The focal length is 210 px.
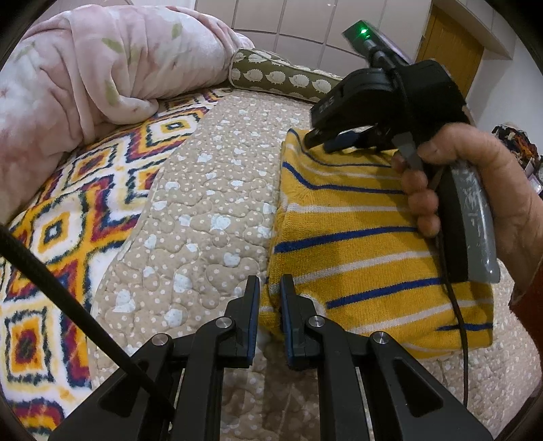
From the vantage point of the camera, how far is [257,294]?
0.323 ft

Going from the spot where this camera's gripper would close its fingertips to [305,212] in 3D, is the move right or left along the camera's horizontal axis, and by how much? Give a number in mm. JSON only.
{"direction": "right", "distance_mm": 23}

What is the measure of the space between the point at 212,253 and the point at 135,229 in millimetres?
70

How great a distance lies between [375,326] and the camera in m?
0.094

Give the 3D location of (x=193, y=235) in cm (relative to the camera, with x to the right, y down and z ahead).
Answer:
(-5.9, 0.6, 15.3)

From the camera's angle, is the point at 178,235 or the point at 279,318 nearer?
the point at 279,318

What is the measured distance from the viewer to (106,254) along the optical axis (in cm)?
13.0

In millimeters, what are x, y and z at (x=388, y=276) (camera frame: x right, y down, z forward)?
(70, 29, 107)

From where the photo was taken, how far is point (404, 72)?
0.078m

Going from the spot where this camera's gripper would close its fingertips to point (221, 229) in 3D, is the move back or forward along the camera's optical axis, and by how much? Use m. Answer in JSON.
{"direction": "forward", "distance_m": 0.032}

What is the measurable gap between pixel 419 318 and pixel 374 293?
0.035 metres

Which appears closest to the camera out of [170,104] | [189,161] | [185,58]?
[189,161]

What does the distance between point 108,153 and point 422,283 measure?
358 millimetres

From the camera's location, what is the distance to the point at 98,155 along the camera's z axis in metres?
0.203

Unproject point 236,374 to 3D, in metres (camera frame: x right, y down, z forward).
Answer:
(-0.020, 0.085, 0.099)

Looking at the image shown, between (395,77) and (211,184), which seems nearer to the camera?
(395,77)

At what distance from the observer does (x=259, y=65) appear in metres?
0.364

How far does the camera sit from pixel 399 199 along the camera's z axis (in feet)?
0.470

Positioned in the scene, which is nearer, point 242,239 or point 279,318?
point 279,318

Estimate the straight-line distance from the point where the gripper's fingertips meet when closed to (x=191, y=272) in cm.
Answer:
5.4

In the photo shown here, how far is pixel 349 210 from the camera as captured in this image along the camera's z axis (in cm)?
13.3

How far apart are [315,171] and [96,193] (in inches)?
8.32

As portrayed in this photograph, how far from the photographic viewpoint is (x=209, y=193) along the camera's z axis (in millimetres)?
184

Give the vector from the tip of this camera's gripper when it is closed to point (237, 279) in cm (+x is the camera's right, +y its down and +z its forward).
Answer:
(-2.2, 0.0, 0.8)

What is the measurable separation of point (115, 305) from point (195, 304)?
59 mm

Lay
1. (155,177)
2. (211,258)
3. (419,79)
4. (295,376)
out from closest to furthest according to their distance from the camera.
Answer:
(419,79) → (295,376) → (211,258) → (155,177)

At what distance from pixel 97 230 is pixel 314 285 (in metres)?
0.183
